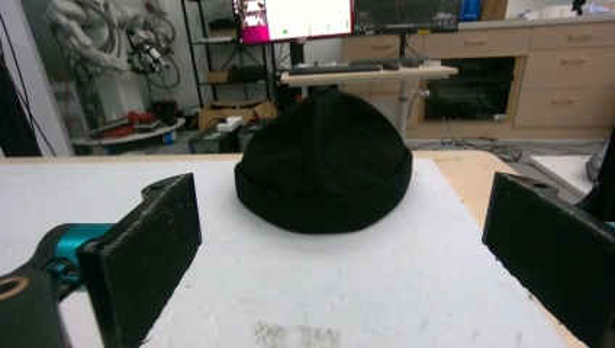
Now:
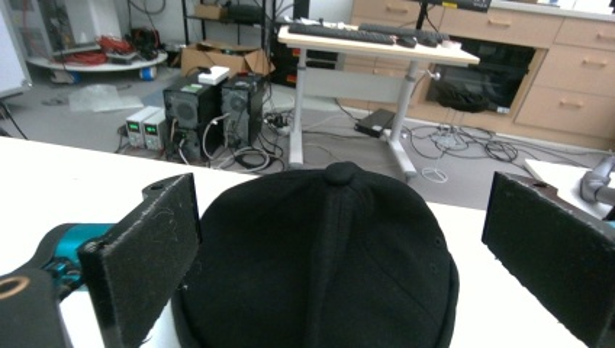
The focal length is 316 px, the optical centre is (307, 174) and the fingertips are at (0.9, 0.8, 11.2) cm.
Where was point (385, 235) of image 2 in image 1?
[358, 128]
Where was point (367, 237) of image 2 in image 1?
[346, 127]
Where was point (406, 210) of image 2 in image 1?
[369, 113]
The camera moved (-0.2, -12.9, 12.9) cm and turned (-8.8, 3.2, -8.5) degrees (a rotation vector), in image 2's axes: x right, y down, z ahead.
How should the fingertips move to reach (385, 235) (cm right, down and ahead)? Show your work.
In image 1: (358, 128)
Lens distortion: small
Corrected for the turn = (358, 128) rotated by (8.8, -3.2, 8.5) degrees = (351, 85)
Disparity in y = 85 - 235 = -150 px
Pixels from centre = 85 - 174 = -89 px
Depth = (focal length * move down - pixels from centre * move ahead) / disparity = (316 * (-12.9) - (-89) * 12.9) / (-150) = (-4076.4 - (-1148.1)) / (-150) = -2928.3 / (-150) = 19.5 cm
Right of the camera = (x - centre x) * depth / focal length = (385 - 307) * 19.5 / 316 = 4.8 cm
Down from the camera = (y - centre y) * depth / focal length = (235 - 174) * 19.5 / 316 = 3.8 cm
From the fingertips = (right, down, depth) - fingertips = (4.8, 3.8, 19.5) - (0.9, 0.8, 11.2) = (3.9, 3.0, 8.3) cm
Between the fingers? no
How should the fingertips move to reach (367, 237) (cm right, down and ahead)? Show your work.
In image 1: (346, 127)
Lens distortion: small
Corrected for the turn = (346, 127) rotated by (8.8, -3.2, 8.5) degrees = (340, 82)
Disparity in y = 82 - 237 = -155 px
Pixels from centre = 82 - 174 = -92 px
Depth = (focal length * move down - pixels from centre * move ahead) / disparity = (316 * (-12.9) - (-92) * 12.9) / (-155) = (-4076.4 - (-1186.8)) / (-155) = -2889.6 / (-155) = 18.6 cm
Right of the camera = (x - centre x) * depth / focal length = (367 - 307) * 18.6 / 316 = 3.5 cm
Down from the camera = (y - centre y) * depth / focal length = (237 - 174) * 18.6 / 316 = 3.7 cm
From the fingertips = (right, down, depth) - fingertips = (3.5, 3.7, 18.6) - (0.9, 0.8, 11.2) = (2.6, 2.9, 7.4) cm
Between the fingers? no
